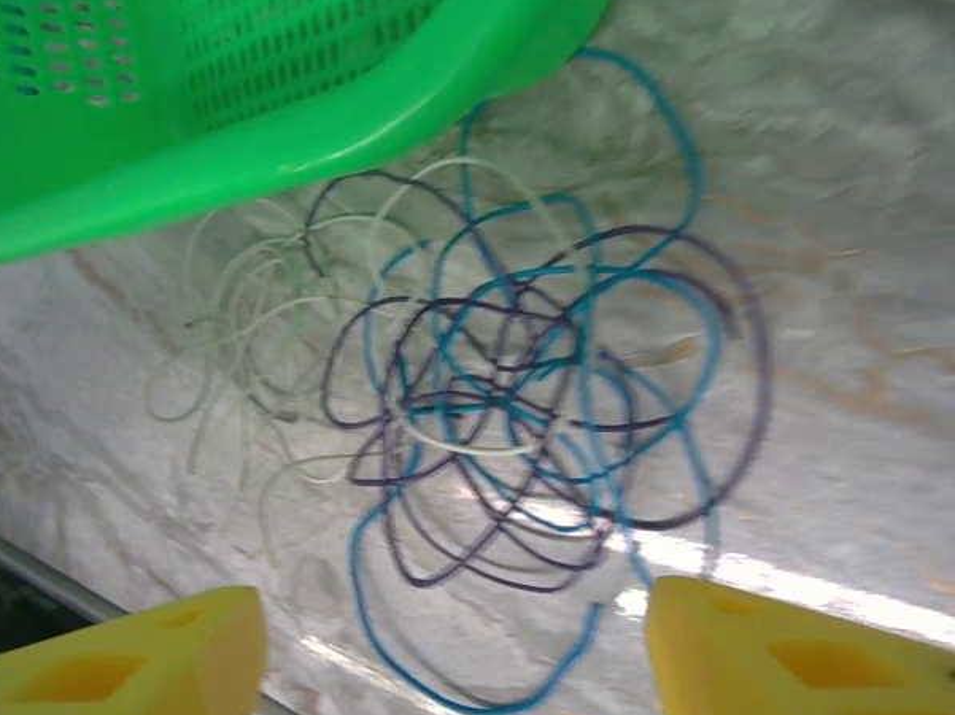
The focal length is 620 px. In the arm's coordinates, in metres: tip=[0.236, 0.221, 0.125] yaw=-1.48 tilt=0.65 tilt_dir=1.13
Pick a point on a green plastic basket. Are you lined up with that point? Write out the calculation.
Green plastic basket: pixel (105, 113)
Where the gripper would land if it went straight down: (657, 452)
Error right in the picture ≈ -0.211 m
Error up in the picture ≈ 0.124 m
Picture right, in the arm's axes = (cos(yaw), sin(yaw)) = (cos(-1.48), sin(-1.48)) = (0.091, -0.996)
Picture up, in the arm's axes = (-sin(yaw), cos(yaw)) = (0.996, 0.091)
Move = error right × picture right + error up × picture up = -0.211 × (0.091, -0.996) + 0.124 × (0.996, 0.091) = (0.104, 0.221) m
Goal = tip + move = (0.236, 0.221) + (0.104, 0.221) = (0.340, 0.442) m
Length of the move = √(0.104² + 0.221²) = 0.244 m
Lined up (within 0.02 m)? 0.244 ≥ 0.02, so no
